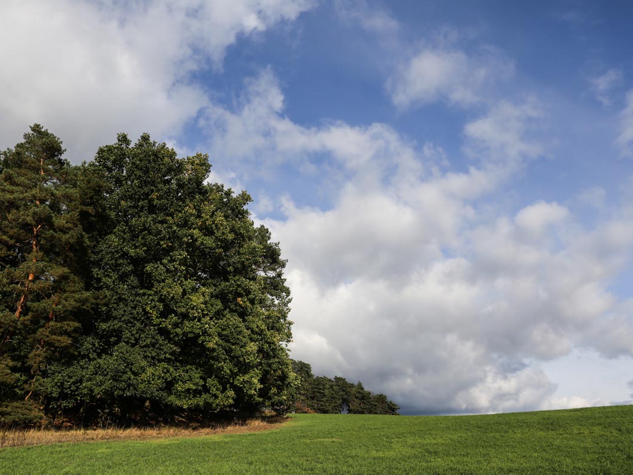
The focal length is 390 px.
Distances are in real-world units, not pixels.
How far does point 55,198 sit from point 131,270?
8264 millimetres

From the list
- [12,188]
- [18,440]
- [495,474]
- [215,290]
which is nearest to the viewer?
[495,474]

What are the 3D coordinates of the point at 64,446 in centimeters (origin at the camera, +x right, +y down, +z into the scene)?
(-1589, 1312, 2365)

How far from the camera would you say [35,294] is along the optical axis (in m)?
29.7

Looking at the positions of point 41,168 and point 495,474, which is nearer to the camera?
point 495,474

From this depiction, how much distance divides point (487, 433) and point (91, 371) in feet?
99.0

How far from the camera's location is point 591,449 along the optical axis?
21.1m

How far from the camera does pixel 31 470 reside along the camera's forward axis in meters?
17.3

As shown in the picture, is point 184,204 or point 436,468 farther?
point 184,204

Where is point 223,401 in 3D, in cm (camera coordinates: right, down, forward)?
(-789, 1381, 3218)

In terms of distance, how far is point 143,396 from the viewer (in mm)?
32279

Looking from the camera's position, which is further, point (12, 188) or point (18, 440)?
point (12, 188)

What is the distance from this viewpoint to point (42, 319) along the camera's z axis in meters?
29.3

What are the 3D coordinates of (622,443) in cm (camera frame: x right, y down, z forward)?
(1664, 1124, 2175)

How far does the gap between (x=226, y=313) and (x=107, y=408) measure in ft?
47.2

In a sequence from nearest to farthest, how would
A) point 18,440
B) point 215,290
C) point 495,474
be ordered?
point 495,474 → point 18,440 → point 215,290

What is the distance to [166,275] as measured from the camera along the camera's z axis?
3208 centimetres

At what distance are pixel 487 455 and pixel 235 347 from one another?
1994 cm

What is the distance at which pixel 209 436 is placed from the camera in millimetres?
32037

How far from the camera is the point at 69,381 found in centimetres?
2880

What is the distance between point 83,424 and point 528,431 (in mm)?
36585

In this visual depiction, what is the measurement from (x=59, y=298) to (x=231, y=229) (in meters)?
15.4

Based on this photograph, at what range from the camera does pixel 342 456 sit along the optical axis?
22335 mm
